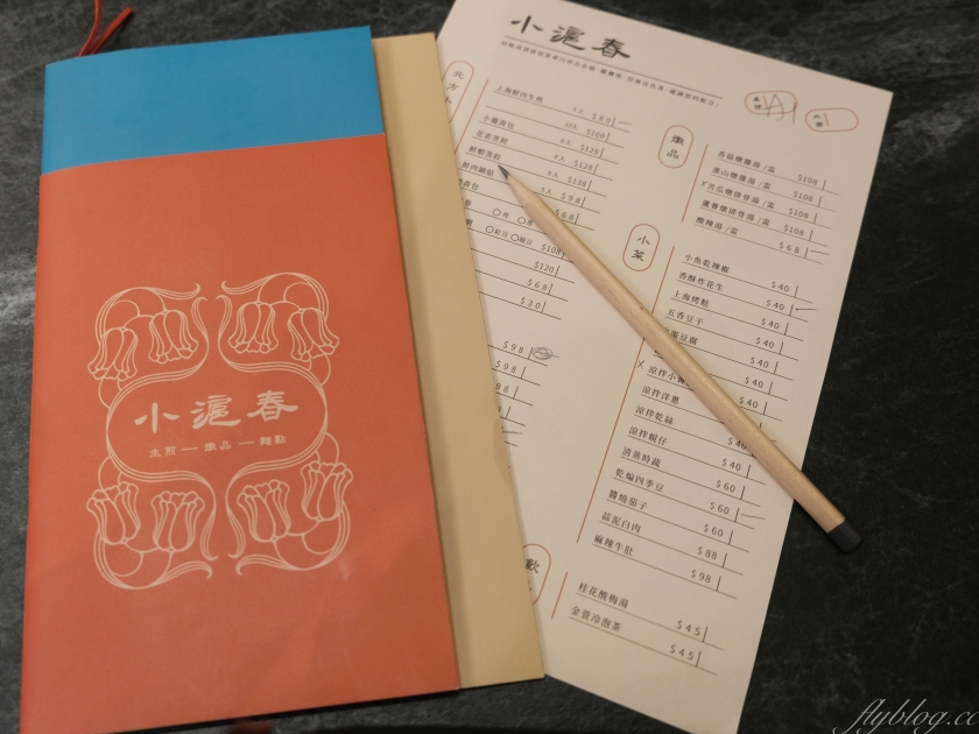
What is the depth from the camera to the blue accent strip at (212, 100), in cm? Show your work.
Opposite edges: (43, 116), (377, 76)
Physical size parallel to the image plane: about 13.5 cm
Size in pixels = sqrt((377 - 43)^2 + (116 - 76)^2) = 336 px
Focal length: about 890 px
Depth = focal length * physical size / size in pixels = 890 * 13.5 / 336 = 35.8 cm
